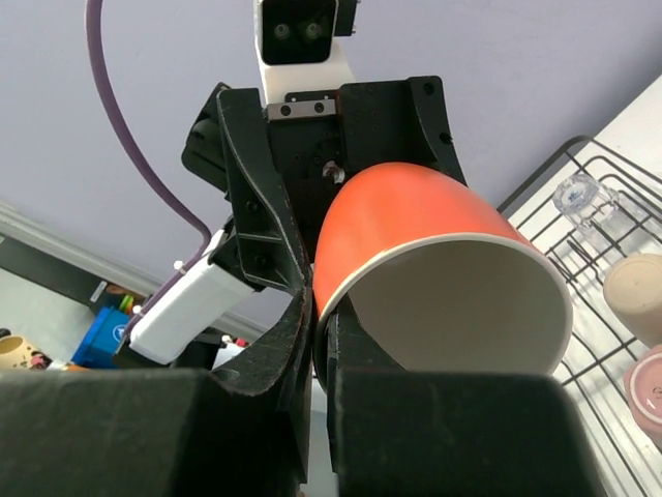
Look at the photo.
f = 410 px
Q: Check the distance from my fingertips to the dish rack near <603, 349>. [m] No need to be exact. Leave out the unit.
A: 0.43
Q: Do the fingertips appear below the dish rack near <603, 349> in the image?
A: no
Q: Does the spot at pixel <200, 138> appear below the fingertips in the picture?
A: no
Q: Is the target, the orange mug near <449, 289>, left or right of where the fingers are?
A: right
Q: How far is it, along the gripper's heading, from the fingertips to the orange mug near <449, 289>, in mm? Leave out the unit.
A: 15
